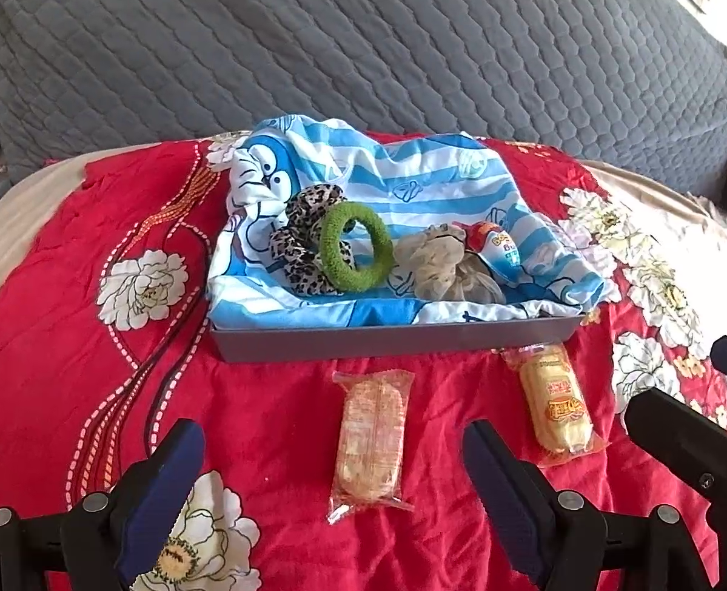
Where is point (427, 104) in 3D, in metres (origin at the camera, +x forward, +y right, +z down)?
(0.607, 0.118, -0.345)

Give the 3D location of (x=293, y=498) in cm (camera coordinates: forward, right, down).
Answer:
(20.4, -4.2, 12.5)

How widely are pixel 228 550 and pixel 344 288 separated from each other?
0.21 m

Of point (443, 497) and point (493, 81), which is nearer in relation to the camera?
point (443, 497)

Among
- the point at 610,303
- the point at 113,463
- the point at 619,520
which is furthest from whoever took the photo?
the point at 610,303

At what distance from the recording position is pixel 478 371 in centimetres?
27.9

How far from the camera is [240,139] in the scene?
1.634ft

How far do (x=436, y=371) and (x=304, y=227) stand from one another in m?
0.17

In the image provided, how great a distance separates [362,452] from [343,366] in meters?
0.08

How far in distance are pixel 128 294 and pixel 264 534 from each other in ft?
0.75

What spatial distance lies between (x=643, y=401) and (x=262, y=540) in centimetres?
20.8

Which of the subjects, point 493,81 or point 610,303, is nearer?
point 610,303

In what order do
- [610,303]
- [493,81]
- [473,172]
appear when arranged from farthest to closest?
[493,81], [473,172], [610,303]

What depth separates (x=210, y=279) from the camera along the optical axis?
0.24 m

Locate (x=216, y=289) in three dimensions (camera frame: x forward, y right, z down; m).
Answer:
(0.236, -0.098, -0.005)

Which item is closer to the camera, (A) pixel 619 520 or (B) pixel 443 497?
(A) pixel 619 520

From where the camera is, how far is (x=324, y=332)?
25.2cm

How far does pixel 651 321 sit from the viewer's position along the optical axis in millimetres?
320

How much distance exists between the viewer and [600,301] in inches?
12.98

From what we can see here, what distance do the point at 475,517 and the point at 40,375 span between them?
13.47 inches

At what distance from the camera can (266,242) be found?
34.4 cm

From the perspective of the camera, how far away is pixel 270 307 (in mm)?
246

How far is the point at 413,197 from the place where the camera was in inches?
16.52
